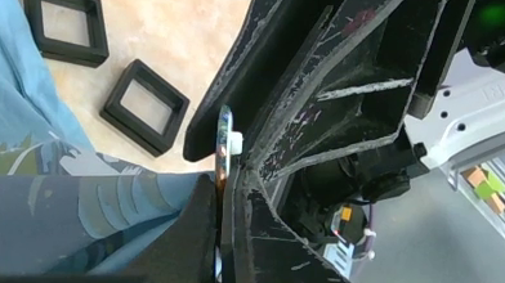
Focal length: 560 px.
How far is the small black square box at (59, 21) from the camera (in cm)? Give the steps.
True size: about 7.3 cm
Edges: (25, 15), (105, 31)
Size in pixels = sqrt((105 - 25)^2 + (31 - 15)^2) = 82 px
Distance from the camera = focal length * true size / size in pixels = 560 * 7.3 / 82 = 49.9 cm
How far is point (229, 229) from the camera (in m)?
0.103
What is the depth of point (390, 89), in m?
0.198
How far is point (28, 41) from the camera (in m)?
0.470
